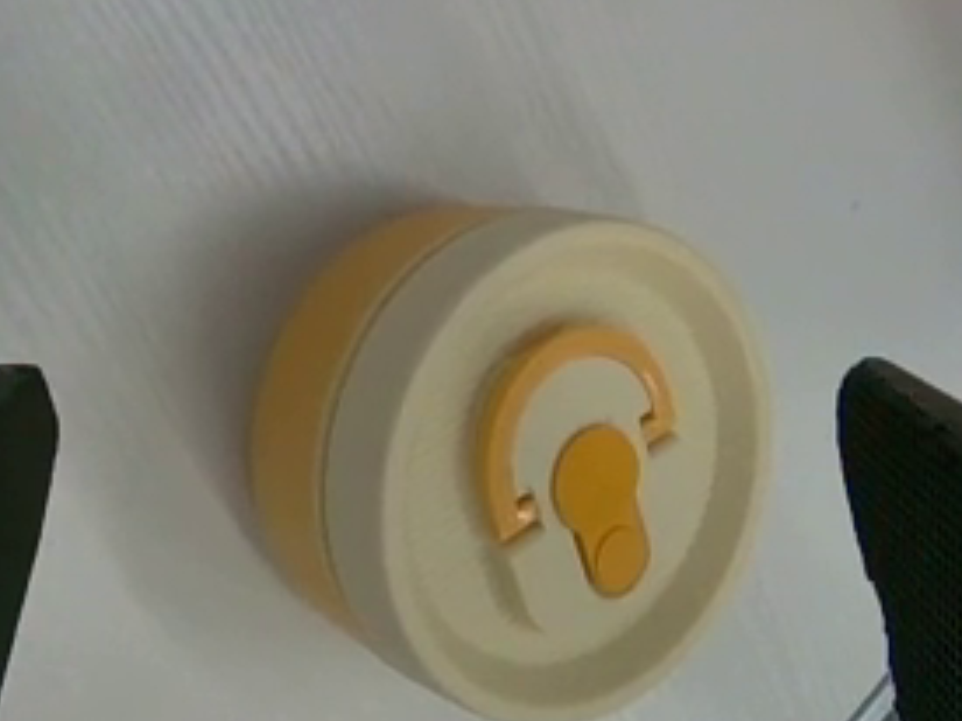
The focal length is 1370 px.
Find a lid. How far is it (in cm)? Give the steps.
Location: (550, 432)
Edges: (434, 685), (660, 234)
Apparent size = √((660 - 434)² + (685 - 234)²) = 504 px
True size ≈ 11.0 cm
Depth = focal length · true size / apparent size = 1370 · 11.0 / 504 = 29.9 cm
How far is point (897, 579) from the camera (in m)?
0.13
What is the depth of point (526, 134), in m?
0.37
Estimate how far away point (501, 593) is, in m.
0.30
